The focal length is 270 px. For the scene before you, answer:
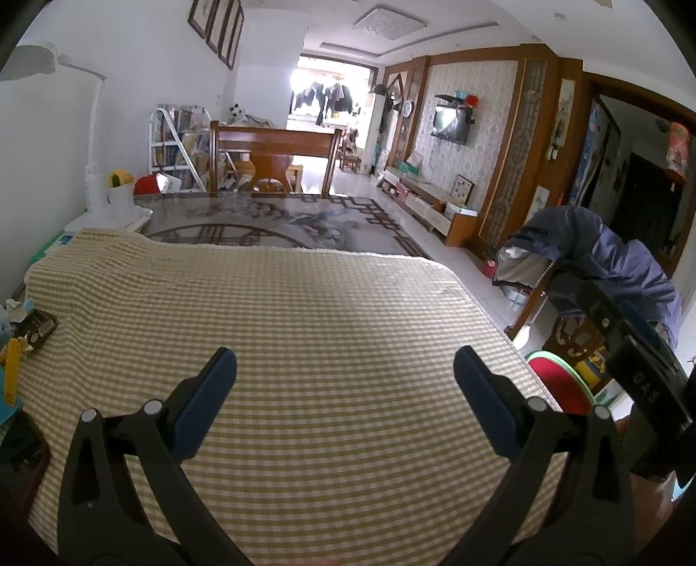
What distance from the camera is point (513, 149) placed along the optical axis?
2000 millimetres

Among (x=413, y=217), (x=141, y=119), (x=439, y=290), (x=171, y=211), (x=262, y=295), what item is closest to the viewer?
(x=262, y=295)

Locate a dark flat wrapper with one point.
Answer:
(39, 327)

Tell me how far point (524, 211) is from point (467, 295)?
225.6 cm

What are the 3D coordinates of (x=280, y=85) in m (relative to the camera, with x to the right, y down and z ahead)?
(-0.877, -2.520, 2.881)

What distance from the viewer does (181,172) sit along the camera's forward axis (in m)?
0.949

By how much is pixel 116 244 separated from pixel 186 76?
139.3cm

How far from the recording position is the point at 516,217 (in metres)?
2.121

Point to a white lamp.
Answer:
(93, 130)

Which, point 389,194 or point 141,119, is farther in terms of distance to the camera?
point 389,194

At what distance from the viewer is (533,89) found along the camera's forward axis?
5.205ft

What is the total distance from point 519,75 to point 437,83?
160.6 centimetres

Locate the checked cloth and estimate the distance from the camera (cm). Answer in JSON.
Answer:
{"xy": [313, 330], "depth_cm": 32.0}

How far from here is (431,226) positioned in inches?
114.29

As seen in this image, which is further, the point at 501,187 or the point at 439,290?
the point at 501,187

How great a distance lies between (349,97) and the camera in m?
4.523

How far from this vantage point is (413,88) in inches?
137.62

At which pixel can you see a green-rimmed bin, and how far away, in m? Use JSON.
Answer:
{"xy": [561, 383], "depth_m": 0.429}

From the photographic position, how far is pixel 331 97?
176.28 inches

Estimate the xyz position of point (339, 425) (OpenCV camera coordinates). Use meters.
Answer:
(-0.006, 0.141, 0.219)

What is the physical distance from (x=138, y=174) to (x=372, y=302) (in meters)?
1.078
